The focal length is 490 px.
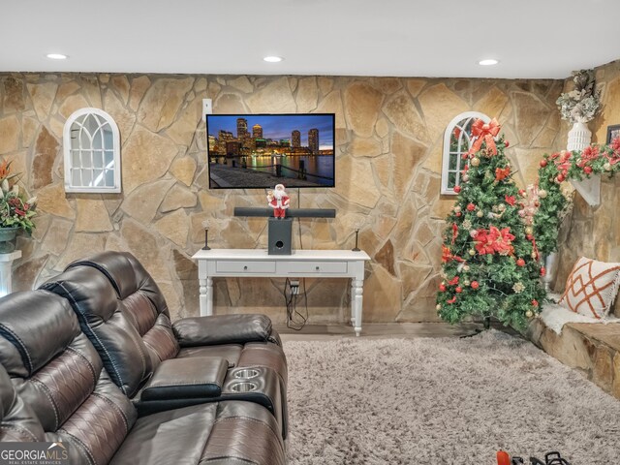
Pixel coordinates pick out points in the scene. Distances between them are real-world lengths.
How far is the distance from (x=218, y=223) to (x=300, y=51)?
69.4 inches

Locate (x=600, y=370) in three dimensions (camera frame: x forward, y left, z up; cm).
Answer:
(315, -187, -89)

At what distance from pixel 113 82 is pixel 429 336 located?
11.7ft

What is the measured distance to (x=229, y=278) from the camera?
4566mm

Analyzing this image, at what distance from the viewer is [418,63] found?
3809 mm

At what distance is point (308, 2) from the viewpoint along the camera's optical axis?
247 centimetres

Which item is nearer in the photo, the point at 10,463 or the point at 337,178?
the point at 10,463

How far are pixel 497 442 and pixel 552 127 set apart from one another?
10.1 feet

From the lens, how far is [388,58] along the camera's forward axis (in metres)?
3.64

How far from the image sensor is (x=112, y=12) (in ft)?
8.64

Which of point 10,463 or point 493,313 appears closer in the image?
point 10,463

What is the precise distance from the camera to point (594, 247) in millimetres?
3963

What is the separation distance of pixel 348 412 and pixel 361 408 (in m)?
0.09

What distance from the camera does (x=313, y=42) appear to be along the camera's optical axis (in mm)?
3205

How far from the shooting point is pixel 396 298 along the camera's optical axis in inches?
182

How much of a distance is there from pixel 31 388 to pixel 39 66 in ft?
11.3

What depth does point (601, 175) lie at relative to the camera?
3.82 meters

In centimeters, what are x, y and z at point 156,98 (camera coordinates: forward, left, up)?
(435, 136, 119)

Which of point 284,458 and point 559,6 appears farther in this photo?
point 559,6

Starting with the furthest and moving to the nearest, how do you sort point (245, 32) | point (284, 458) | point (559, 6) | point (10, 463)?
1. point (245, 32)
2. point (559, 6)
3. point (284, 458)
4. point (10, 463)

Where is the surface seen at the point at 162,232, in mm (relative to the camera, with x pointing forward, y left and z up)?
(4508, 1359, -4)

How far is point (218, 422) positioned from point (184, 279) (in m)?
2.89

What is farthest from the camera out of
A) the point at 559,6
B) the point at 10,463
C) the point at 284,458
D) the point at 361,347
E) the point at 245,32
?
the point at 361,347
